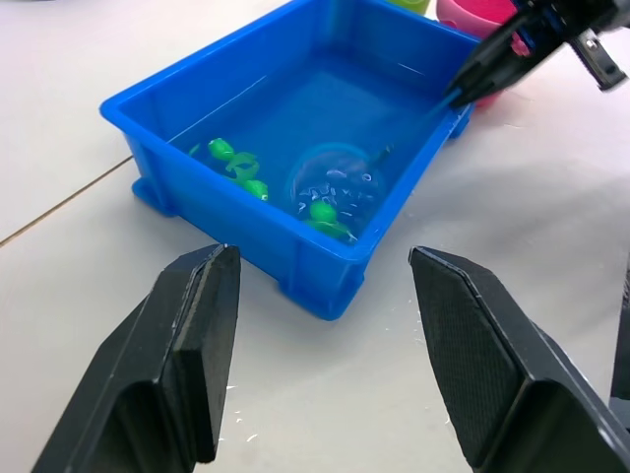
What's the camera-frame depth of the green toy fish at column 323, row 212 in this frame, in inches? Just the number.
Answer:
10.6
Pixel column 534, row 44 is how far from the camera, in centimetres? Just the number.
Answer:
23.5
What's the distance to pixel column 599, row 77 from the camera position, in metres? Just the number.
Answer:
0.221
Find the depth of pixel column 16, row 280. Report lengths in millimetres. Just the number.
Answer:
239
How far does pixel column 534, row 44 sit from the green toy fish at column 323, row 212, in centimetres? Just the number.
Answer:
16.8
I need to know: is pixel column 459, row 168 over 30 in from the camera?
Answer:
No
